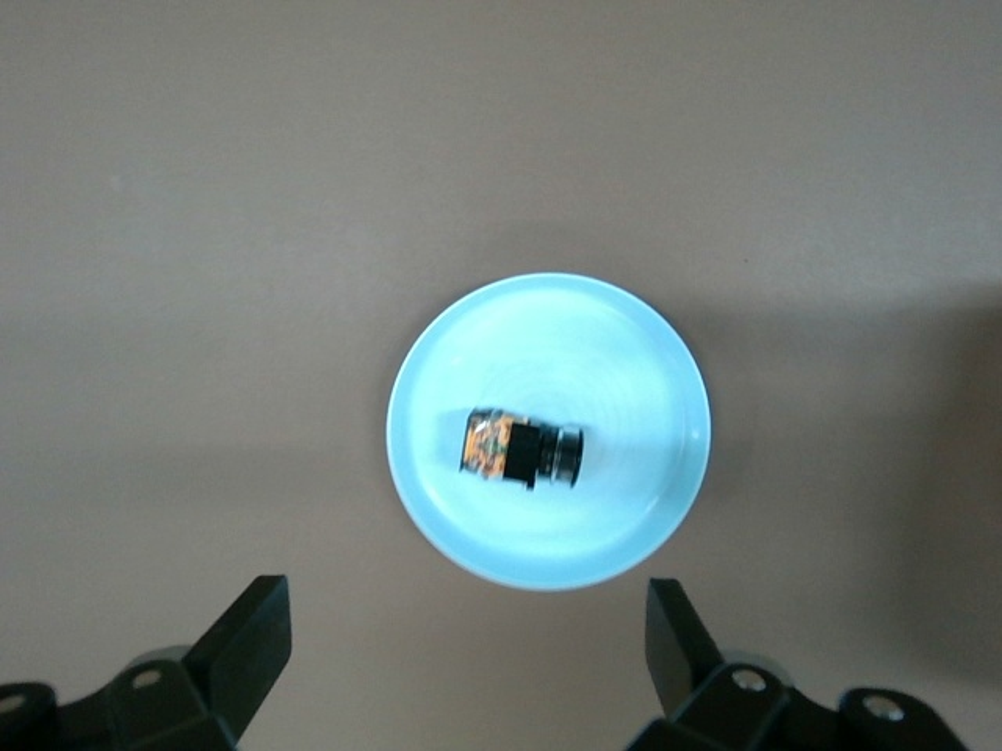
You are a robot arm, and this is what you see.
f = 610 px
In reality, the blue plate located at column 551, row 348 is 19 centimetres wide.
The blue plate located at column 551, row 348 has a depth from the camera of 36 centimetres.
